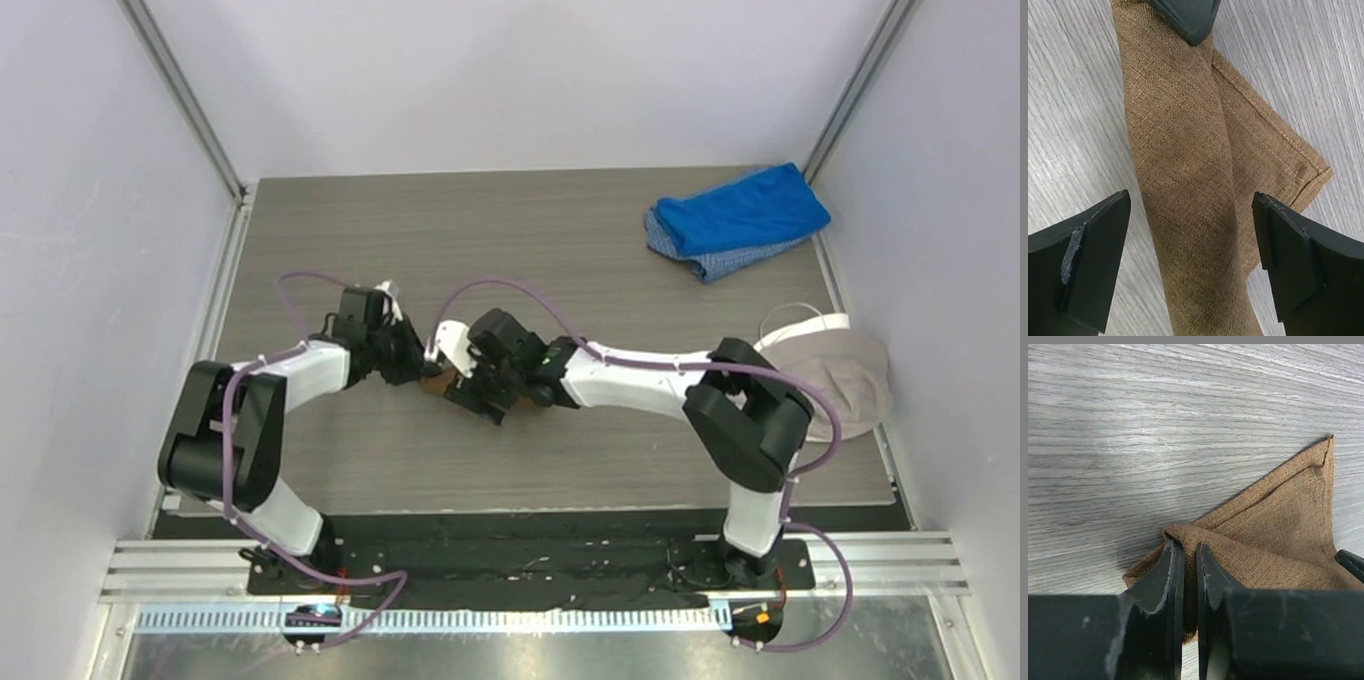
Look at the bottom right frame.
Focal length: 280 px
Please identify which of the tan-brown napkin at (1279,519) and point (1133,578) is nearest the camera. It looks like point (1133,578) is nearer.
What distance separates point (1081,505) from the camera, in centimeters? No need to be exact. Close to 12 cm.
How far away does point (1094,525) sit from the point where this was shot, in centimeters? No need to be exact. It's 13 cm away.
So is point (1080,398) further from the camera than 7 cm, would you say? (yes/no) Yes.
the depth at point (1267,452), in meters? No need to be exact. Close to 0.17 m.
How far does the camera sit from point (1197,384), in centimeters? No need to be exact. Approximately 13 cm.
